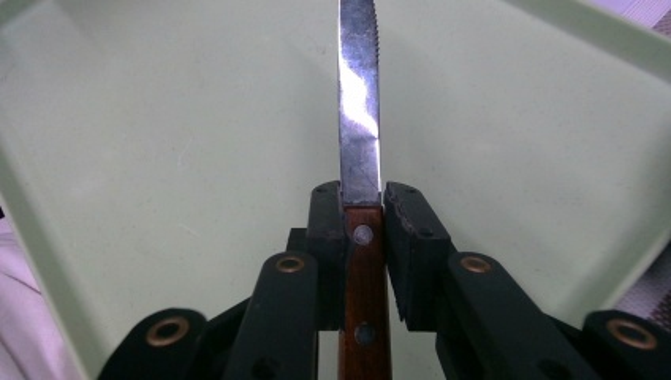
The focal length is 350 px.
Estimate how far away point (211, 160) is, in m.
0.177
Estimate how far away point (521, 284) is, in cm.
13.0
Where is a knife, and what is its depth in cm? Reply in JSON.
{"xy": [364, 357], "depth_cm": 8.1}
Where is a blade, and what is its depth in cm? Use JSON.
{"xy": [356, 24], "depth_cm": 10.4}
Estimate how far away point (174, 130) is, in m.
0.188
